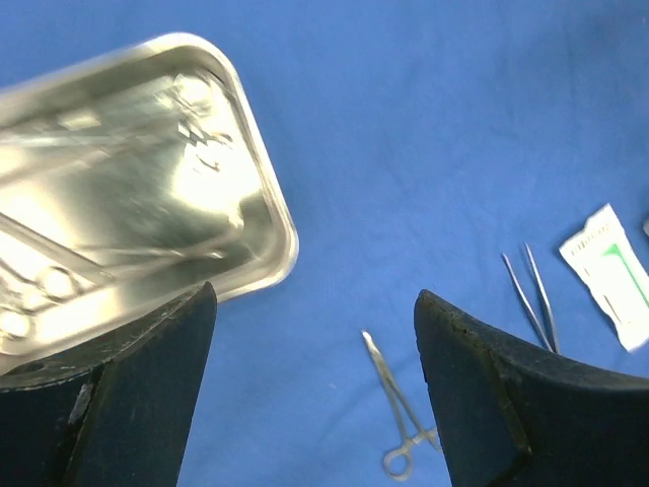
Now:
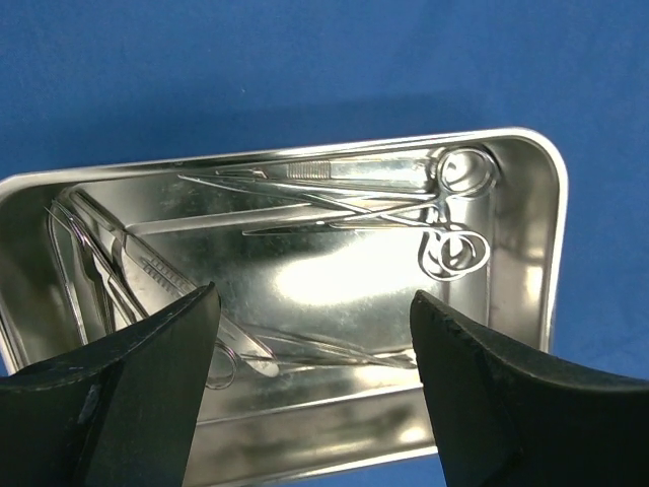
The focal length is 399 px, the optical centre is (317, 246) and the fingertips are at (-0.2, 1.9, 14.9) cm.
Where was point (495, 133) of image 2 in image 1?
[170, 45]
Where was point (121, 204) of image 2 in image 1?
out of view
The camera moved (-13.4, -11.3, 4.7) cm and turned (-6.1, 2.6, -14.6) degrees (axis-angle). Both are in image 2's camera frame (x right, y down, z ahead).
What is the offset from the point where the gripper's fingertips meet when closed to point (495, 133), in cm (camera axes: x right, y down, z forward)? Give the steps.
Same point in image 1: (170, 45)
Lens distortion: small
With the camera's turn undone = (170, 45) rotated by (6.1, -2.6, 14.6) degrees = (205, -51)
Shift in x = 205 − 495 = -290 px
Pixels from centre = 205 − 317 = -112 px
Depth = (focal length × move right − pixels from centre × move ahead) / shift = (399 × (-13.4) − (-112) × 4.7) / (-290) = (-5346.6 − (-526.4)) / (-290) = -4820.2 / (-290) = 16.6 cm
Right of the camera = (x − centre x) × depth / focal length = (495 − 317) × 16.6 / 399 = 7.4 cm
Down from the camera = (y − centre y) × depth / focal length = (133 − 246) × 16.6 / 399 = -4.7 cm
From the fingertips = (right, down, depth) − fingertips = (7.4, -4.7, 16.6) − (-0.2, 1.9, 14.9) = (7.6, -6.6, 1.7) cm
Is that point where the fingertips would close? no
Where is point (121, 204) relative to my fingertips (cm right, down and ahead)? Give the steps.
Same point in image 1: out of view, so can't triangulate
Depth ≈ 18.5 cm
Right of the camera = (x − centre x) × depth / focal length = (121 − 317) × 18.5 / 399 = -9.1 cm
Down from the camera = (y − centre y) × depth / focal length = (204 − 246) × 18.5 / 399 = -1.9 cm
From the fingertips = (right, down, depth) − fingertips = (-9.1, -1.9, 18.5) − (-0.2, 1.9, 14.9) = (-8.9, -3.8, 3.6) cm
Is that point where the fingertips would close? no
